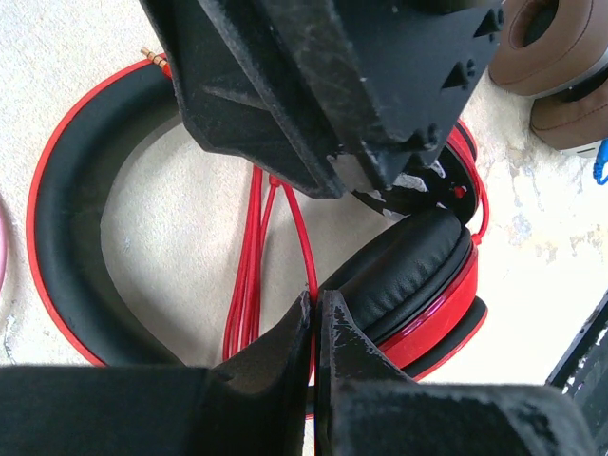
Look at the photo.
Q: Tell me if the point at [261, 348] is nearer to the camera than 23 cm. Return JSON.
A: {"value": true}
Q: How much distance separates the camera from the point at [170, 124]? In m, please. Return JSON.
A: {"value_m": 0.210}
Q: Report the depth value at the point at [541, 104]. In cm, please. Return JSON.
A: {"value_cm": 25.8}
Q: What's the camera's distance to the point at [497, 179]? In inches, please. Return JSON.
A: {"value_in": 10.4}
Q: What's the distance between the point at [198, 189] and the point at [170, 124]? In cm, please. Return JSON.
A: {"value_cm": 3.4}
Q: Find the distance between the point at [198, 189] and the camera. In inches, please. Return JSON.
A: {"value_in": 8.3}
